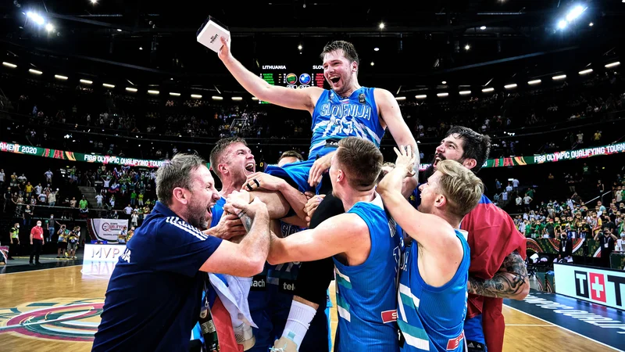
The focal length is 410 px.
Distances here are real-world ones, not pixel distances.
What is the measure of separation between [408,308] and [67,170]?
112ft

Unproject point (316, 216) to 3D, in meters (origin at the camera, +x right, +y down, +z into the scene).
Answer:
(0.03, 0.29, 2.94)

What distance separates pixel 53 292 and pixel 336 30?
21.4m

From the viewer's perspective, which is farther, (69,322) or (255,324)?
(69,322)

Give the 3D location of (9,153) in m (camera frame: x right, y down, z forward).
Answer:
(-22.32, -1.64, 30.11)

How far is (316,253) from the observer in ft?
7.68

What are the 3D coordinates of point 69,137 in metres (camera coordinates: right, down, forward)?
(-19.07, -3.03, 32.00)

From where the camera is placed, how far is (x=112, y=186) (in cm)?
2950

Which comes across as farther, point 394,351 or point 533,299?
point 533,299

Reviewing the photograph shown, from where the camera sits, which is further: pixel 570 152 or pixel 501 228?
pixel 570 152

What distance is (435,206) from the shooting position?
2682 millimetres

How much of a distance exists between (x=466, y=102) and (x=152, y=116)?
28.2m

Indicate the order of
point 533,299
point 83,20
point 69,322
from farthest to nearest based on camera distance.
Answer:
point 83,20 → point 533,299 → point 69,322

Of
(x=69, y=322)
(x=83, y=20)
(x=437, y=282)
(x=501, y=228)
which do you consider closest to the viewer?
(x=437, y=282)

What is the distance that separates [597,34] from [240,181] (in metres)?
32.0

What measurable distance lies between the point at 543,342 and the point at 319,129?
6.56 m

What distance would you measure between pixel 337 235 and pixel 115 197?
1203 inches

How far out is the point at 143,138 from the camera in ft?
112

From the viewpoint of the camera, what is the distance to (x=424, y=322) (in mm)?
2506

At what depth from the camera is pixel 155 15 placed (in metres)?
27.7

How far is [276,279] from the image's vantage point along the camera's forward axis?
12.3ft

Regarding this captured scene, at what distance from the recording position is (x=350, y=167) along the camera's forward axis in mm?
2629

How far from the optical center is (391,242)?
2.61 meters
